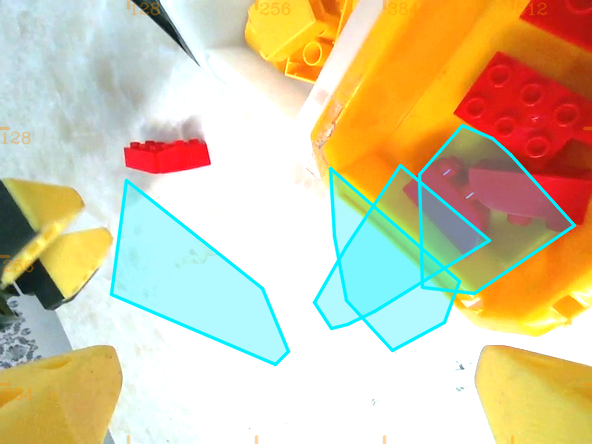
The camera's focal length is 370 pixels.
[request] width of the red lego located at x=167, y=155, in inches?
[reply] approx. 1.0 in
